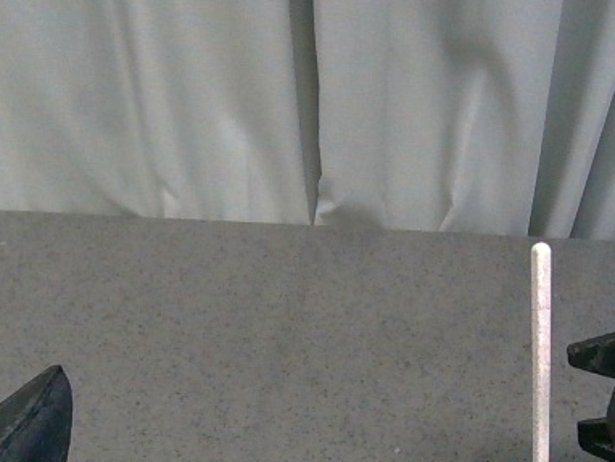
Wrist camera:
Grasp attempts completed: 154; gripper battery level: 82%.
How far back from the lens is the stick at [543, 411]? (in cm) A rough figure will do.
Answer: 28
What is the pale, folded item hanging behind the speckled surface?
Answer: A curtain
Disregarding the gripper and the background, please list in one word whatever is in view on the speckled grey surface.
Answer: Stick
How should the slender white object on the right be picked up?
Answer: Grip it gently across its narrow width
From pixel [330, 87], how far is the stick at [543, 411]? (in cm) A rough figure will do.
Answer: 39
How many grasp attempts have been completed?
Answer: 154 grasp attempts
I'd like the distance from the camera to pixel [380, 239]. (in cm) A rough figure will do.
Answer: 69
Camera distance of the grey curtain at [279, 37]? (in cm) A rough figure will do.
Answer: 58
